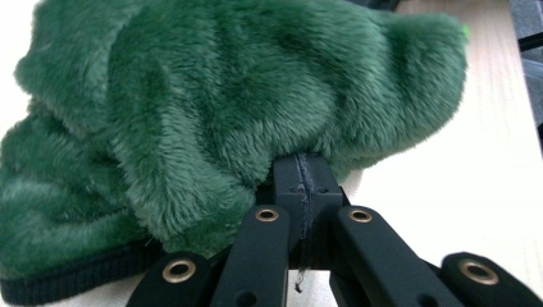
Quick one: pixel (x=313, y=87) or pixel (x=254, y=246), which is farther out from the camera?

Pixel (x=313, y=87)

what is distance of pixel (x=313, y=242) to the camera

3.1 in

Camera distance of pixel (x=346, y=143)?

3.3 in

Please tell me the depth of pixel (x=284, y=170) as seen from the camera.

3.3 in

